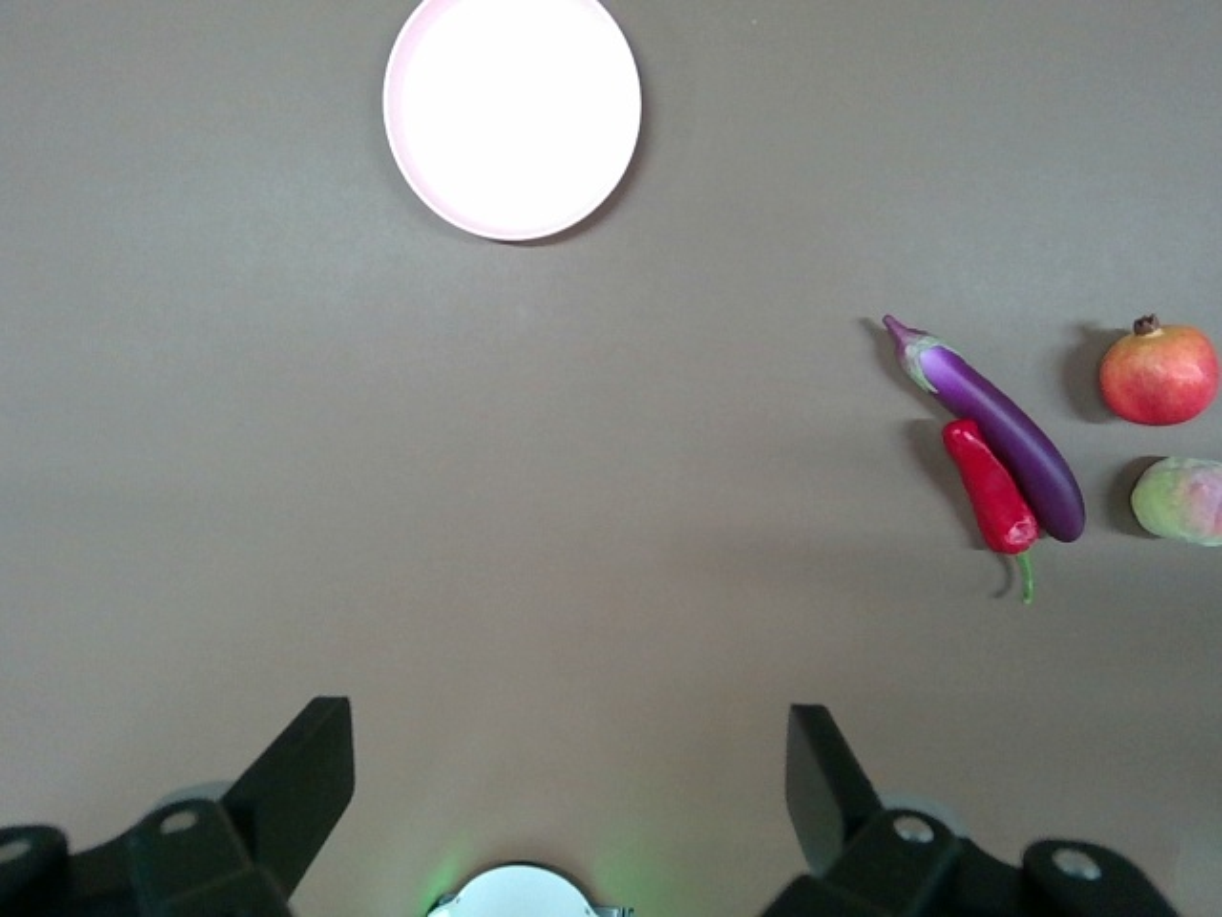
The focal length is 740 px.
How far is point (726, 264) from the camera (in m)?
0.61
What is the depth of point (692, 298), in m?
0.61
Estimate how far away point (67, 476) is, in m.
0.65
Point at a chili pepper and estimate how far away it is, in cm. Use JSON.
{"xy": [1007, 524], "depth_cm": 59.1}
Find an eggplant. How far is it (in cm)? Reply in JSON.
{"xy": [1041, 472], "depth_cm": 57.9}
